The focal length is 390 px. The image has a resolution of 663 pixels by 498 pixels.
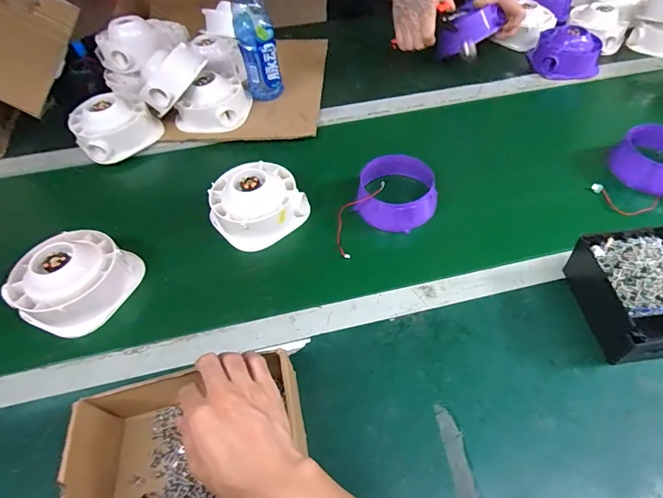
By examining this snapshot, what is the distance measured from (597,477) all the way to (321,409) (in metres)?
0.285

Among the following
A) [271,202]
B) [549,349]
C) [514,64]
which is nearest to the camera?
[549,349]

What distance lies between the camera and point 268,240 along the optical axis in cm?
58.8

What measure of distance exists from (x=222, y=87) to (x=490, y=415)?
699mm

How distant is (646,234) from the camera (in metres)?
0.449

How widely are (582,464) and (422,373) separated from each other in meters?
0.178

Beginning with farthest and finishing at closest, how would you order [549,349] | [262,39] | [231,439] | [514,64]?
[514,64] > [262,39] > [549,349] > [231,439]

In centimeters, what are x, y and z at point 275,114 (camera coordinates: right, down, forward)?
(-10.1, -24.9, 72.7)

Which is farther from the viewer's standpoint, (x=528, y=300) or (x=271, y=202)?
(x=271, y=202)

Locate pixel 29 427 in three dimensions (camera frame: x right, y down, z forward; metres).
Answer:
(-0.332, 0.199, 0.466)

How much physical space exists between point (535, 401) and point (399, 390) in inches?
5.82

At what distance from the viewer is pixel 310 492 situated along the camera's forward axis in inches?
11.51

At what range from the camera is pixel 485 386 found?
1.371ft

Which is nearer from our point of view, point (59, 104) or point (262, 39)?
point (262, 39)

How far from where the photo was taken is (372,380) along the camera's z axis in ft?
1.446

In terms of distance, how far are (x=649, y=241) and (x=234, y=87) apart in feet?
2.353

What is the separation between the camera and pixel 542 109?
2.713 ft

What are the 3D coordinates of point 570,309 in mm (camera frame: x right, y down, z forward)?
(305, 77, 461)

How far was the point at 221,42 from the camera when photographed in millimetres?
847

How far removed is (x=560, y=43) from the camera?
2.520ft

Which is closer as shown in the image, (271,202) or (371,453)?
(371,453)

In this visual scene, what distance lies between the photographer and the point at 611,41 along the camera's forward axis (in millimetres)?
810

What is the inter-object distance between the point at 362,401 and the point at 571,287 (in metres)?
0.307
